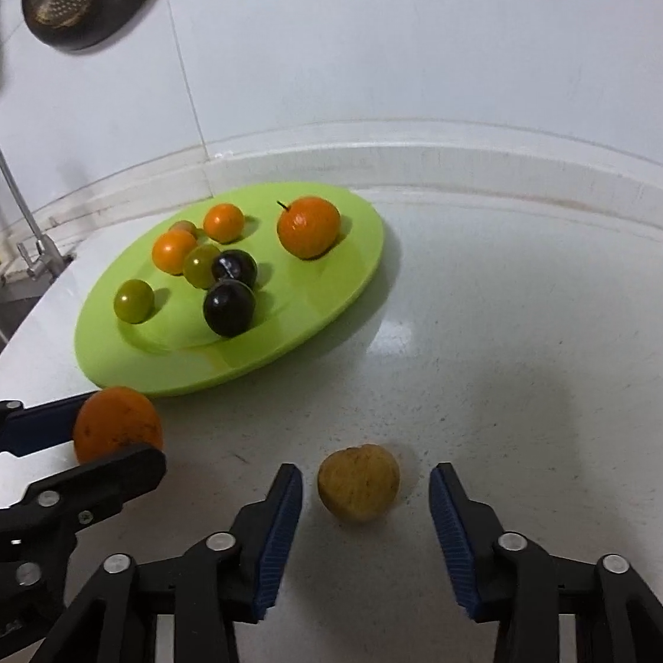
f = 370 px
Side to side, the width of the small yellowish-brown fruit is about 0.028 metres.
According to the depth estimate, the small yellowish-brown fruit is 0.114 metres from the camera.
